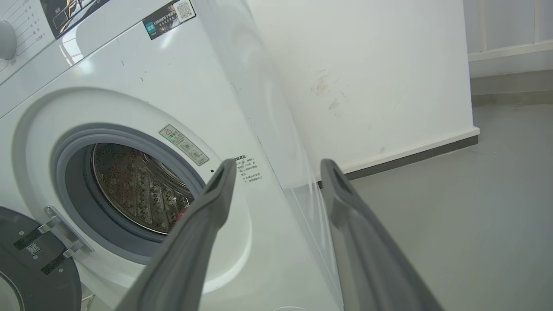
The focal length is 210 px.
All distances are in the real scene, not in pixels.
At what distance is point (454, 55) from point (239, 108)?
35.66 inches

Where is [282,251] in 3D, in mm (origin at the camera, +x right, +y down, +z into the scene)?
(13, 185, 402)

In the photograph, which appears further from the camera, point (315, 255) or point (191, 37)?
point (315, 255)

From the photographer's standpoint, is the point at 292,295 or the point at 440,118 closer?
the point at 292,295

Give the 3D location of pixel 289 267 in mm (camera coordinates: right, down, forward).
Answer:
(28, 228, 422)

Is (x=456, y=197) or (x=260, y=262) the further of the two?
(x=456, y=197)

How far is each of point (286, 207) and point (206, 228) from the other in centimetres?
28.9

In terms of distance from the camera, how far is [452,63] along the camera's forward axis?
0.78 metres

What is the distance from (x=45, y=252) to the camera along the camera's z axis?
0.42 m

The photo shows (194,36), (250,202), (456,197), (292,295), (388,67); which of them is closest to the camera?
(194,36)

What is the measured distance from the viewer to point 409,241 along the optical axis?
2.119 ft

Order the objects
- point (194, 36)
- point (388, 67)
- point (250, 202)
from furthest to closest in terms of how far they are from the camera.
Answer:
point (388, 67), point (250, 202), point (194, 36)

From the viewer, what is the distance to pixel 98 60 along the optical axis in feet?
0.91

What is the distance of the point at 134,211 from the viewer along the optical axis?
61.4 centimetres

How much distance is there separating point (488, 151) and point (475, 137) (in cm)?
8.6

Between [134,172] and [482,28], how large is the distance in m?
1.78

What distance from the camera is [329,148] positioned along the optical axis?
97.7cm

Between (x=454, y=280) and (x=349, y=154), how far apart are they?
1.892 feet

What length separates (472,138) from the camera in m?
0.88

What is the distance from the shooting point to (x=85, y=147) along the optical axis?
0.43 meters

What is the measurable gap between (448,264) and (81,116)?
34.28 inches

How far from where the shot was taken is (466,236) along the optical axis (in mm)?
582

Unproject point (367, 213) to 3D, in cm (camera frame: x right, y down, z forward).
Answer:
(3.4, 2.3, 7.9)
